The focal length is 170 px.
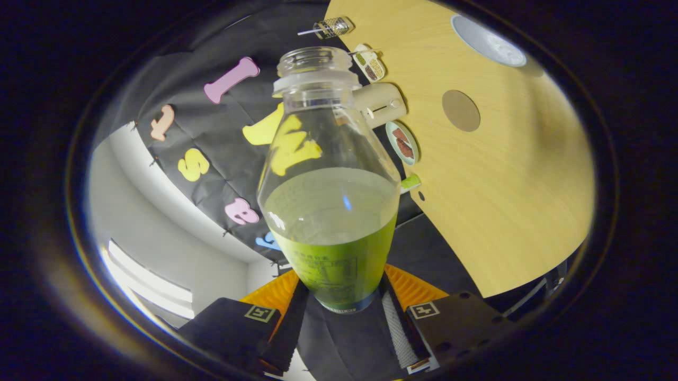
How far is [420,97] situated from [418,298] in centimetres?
48.5

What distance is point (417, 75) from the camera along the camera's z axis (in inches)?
11.24

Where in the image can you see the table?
[508,211]

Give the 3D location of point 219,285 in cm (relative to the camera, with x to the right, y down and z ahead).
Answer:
(-131.4, 110.2, 115.2)

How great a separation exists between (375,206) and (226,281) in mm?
2084

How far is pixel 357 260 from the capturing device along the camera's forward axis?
70mm

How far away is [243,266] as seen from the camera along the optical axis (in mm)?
1609

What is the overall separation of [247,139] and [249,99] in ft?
0.773

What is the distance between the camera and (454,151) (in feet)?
1.182

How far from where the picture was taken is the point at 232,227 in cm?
108.9

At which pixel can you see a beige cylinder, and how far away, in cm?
(381, 103), 38.4 cm

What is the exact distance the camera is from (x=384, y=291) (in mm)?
97

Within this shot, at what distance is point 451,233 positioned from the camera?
2.009 ft

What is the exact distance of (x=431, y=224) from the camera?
102.2cm

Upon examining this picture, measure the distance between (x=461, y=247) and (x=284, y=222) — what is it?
0.751 metres

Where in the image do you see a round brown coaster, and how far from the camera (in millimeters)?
(461, 110), 239 millimeters

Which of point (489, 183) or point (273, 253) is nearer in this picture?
point (489, 183)

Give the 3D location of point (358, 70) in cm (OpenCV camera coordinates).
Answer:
(6.2, -58.2, 50.9)

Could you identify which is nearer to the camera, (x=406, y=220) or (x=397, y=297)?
(x=397, y=297)

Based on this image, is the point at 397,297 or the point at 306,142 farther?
the point at 397,297
